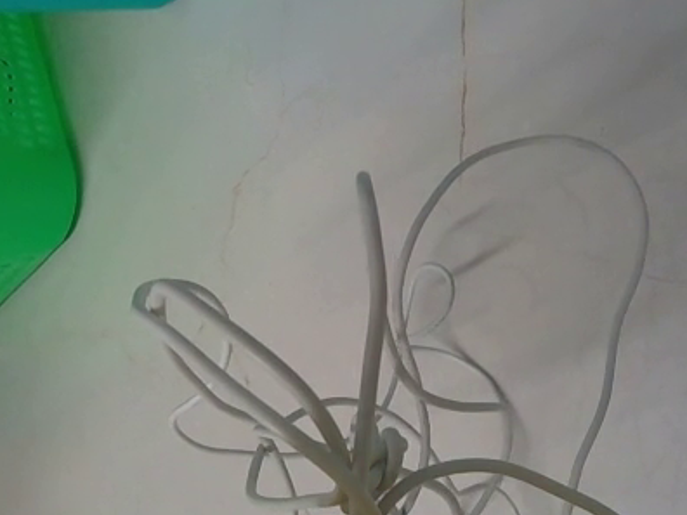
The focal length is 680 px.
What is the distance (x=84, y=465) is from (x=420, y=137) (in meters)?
0.26

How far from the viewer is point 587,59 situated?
0.19 m

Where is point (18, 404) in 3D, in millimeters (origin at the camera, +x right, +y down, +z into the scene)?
(-194, 88, 404)

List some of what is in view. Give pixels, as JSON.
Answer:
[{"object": "white cable", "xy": [375, 332]}]

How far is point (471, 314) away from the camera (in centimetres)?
20.8

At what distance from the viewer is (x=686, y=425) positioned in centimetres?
16.7

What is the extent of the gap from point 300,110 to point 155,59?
0.312ft

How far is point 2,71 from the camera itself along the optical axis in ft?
1.08

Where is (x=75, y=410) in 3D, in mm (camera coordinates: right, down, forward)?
(-143, 82, 362)

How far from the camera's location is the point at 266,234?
10.49 inches

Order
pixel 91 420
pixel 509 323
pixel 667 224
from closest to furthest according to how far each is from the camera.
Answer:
pixel 667 224, pixel 509 323, pixel 91 420

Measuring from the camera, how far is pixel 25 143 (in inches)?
12.80

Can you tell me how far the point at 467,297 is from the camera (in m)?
0.21

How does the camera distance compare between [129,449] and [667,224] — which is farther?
[129,449]

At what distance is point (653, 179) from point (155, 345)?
0.739 ft

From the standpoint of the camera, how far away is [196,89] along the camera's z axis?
293mm

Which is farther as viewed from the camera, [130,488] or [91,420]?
[91,420]

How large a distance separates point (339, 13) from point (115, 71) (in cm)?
13.9
